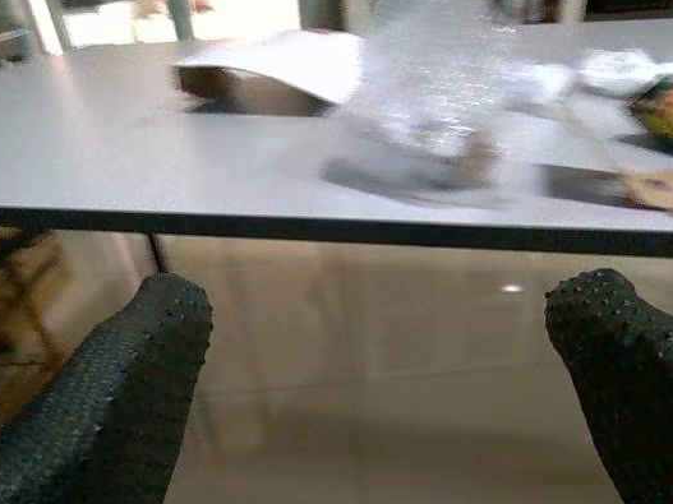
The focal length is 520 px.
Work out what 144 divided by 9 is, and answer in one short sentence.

144 divided by 9 is 16.

I'd like the distance from the camera to pixel (391, 87). Reply in plain English.

About 30.7 centimetres from the camera.

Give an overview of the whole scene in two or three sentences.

A pale tabletop with a dark edge holds a few blurred items, including a crumpled clear, shiny plastic-like item and something with a curved white top. Below it is a glossy, light tiled floor. Two dark, bumpy-textured gripper fingers reach in from the lower left and right.

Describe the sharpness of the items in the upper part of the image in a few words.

Blurry, with visible motion blur.

Checking: how far is the point at (431, 74) from my camera right now? Reply in plain English.

Roughly 30.6 centimetres.

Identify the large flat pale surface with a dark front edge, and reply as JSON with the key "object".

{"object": "table"}

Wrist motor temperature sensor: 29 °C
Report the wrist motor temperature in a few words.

29 °C

